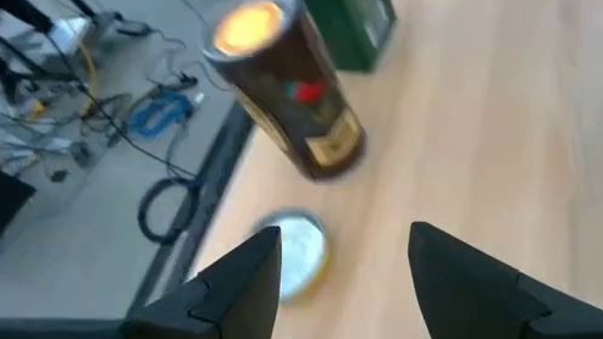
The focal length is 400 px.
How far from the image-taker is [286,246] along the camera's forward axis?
21.5 centimetres

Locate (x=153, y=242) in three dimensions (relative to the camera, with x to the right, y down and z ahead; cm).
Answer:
(-56.3, 27.7, 151.6)

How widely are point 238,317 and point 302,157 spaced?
0.161 meters

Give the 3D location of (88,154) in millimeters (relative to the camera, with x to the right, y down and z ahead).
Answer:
(-1066, -76, 2006)

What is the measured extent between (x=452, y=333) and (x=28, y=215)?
2.323 m

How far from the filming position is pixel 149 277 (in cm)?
143.6

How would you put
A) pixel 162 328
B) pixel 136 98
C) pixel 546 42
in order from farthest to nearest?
pixel 136 98 → pixel 546 42 → pixel 162 328

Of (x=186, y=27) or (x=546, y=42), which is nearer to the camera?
(x=546, y=42)

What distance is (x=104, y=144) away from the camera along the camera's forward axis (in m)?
1.990

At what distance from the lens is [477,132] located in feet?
0.701

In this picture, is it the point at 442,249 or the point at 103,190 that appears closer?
the point at 442,249

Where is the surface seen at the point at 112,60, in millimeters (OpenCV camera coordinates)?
(-1136, -658, 2415)

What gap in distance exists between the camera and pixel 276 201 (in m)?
0.246

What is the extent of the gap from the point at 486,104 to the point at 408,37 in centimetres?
8.1

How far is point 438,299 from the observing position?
85 millimetres

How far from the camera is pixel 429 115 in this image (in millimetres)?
233

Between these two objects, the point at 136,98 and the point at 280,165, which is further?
the point at 136,98

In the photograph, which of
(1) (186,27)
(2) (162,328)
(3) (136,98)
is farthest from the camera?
(1) (186,27)

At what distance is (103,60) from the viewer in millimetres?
2463

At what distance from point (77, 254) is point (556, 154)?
184.7cm

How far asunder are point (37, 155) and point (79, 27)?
81.3 cm

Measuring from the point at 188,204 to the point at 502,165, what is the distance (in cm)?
145.4

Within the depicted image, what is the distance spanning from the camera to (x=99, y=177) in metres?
1.872
